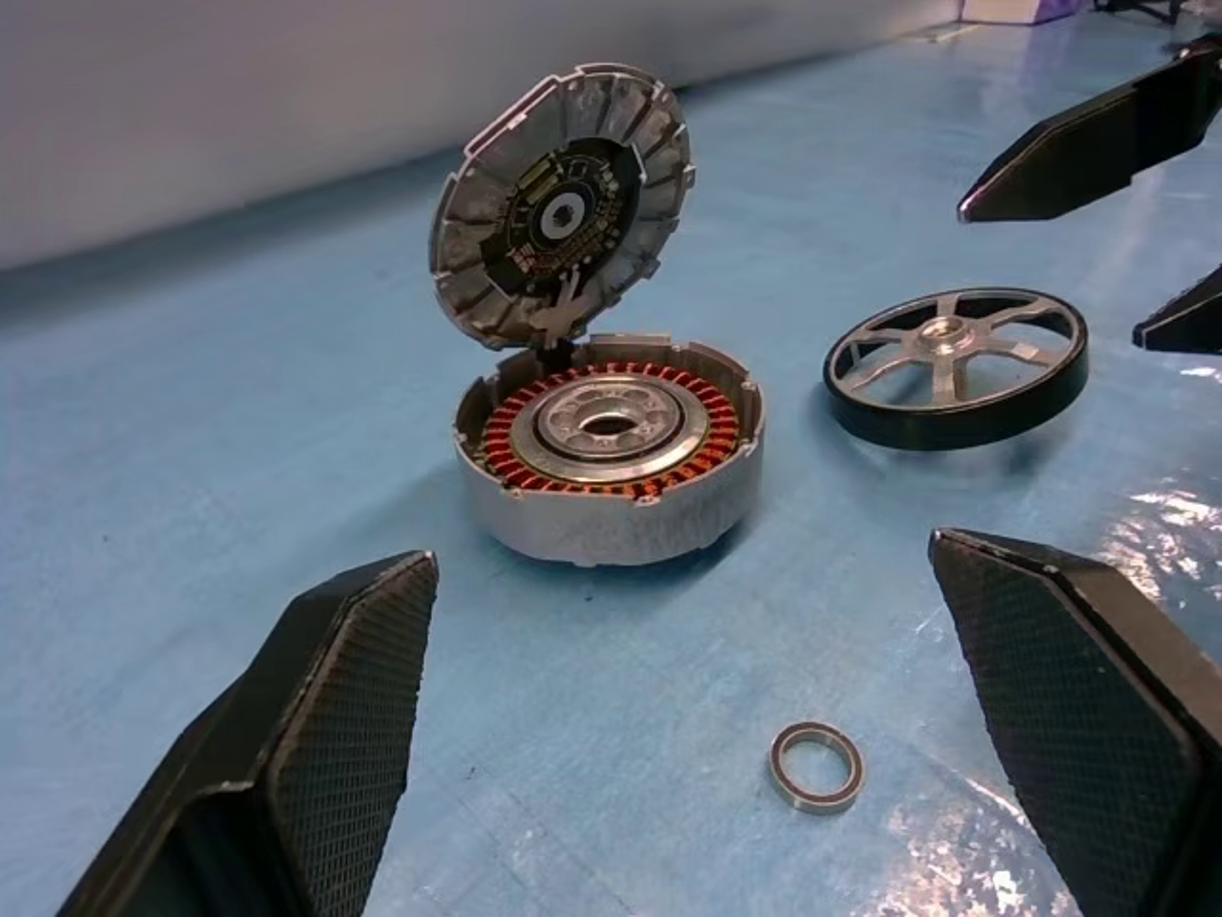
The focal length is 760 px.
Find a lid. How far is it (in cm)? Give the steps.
Position in the image: (558, 211)
Endpoints: (444, 308), (678, 107)
Span in pixels = √((678 − 444)² + (308 − 107)²) = 308 px
Real span ≈ 9.1 cm
Depth = focal length × real span ÷ span in pixels = 760 × 9.1 ÷ 308 = 22.5 cm
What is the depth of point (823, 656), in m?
0.191
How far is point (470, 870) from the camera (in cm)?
15.5
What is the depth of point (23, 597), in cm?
22.6
